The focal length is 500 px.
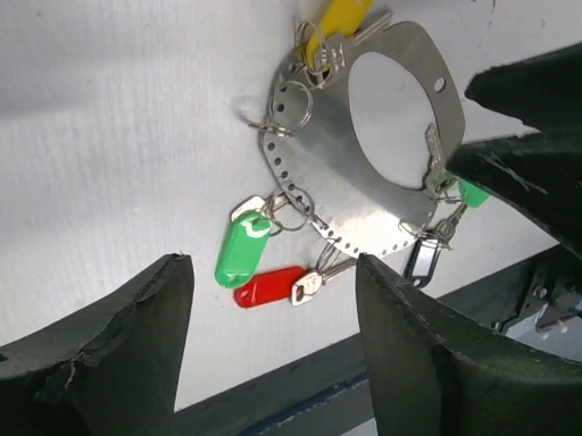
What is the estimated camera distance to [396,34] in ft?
0.841

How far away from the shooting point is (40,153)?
0.625 feet

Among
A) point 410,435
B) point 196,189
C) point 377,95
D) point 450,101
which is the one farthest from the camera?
point 450,101

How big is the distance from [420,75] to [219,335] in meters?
0.191

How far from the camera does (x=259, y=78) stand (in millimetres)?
226

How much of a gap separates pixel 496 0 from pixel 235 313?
23.8 cm

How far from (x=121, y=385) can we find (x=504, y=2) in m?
0.301

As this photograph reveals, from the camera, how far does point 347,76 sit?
0.825 feet

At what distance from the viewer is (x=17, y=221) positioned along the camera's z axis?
198mm

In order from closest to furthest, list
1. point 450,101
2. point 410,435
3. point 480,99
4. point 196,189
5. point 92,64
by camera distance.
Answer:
point 410,435, point 92,64, point 480,99, point 196,189, point 450,101

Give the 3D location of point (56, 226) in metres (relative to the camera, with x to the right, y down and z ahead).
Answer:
(-0.100, 0.004, 0.208)

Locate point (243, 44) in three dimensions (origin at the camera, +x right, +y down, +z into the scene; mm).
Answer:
(-21, -76, 214)

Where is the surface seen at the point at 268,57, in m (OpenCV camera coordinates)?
(-0.010, -0.074, 0.223)

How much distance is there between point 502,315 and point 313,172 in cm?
33.0

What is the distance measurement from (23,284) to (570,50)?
24.4 centimetres

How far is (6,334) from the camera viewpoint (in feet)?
0.720

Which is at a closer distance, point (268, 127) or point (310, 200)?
point (268, 127)

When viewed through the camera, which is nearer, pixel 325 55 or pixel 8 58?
pixel 8 58

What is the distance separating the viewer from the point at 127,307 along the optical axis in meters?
0.099

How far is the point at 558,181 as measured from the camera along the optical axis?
0.565 ft

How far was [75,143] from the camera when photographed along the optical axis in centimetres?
19.6

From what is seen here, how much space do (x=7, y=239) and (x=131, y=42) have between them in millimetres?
95

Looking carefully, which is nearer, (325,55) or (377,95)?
(325,55)
